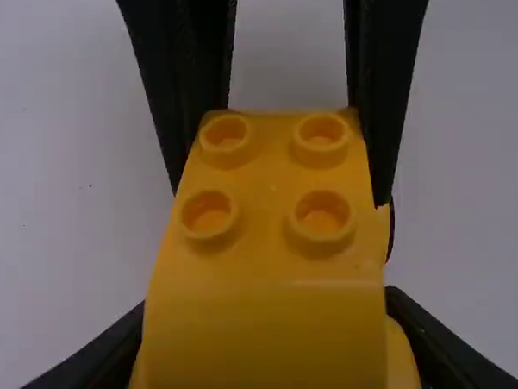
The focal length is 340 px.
With depth held fixed, what translation aligns the gripper with the yellow block seen at 265,298? Use a full sentence.
The end effector points straight at the yellow block seen at 265,298 after shifting 0.002 metres left and 0.037 metres up.
What is the distance between the camera and the yellow block seen at 265,298? Use a full sentence.
The depth at the yellow block seen at 265,298 is 0.049 metres.
